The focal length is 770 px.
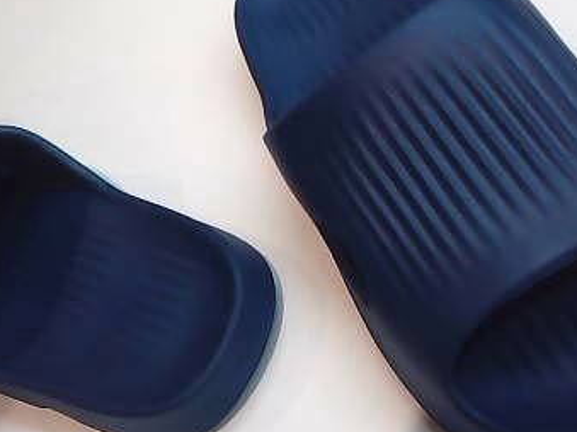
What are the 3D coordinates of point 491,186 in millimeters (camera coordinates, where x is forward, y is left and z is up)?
(227, -59, 9)

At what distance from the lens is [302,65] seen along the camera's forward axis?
335 mm

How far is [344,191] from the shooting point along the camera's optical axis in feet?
0.810

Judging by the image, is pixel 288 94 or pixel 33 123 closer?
pixel 288 94

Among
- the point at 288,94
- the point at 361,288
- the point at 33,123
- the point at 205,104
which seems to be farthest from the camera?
the point at 33,123

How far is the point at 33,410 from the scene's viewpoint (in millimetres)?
339

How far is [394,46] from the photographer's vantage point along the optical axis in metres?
0.240

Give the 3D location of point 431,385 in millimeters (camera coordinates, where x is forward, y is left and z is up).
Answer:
(242, -44, -52)

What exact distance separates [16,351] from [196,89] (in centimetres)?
15.3

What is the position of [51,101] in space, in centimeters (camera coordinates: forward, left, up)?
(44.1, 13.7, 6.6)

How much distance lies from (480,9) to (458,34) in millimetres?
11

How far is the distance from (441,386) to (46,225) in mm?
205

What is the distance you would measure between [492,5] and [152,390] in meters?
0.181

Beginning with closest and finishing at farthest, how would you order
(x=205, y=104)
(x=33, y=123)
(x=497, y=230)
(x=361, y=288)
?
(x=497, y=230) → (x=361, y=288) → (x=205, y=104) → (x=33, y=123)

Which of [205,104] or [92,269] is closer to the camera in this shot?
[92,269]

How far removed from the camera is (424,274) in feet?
0.767

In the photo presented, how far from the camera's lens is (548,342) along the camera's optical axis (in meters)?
0.238

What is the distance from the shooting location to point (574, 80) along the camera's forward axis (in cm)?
23.0

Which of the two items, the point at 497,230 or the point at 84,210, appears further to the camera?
the point at 84,210

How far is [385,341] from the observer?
0.256 m

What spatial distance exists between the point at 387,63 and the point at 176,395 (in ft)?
0.457

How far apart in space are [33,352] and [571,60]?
0.236 metres

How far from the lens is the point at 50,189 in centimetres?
36.5
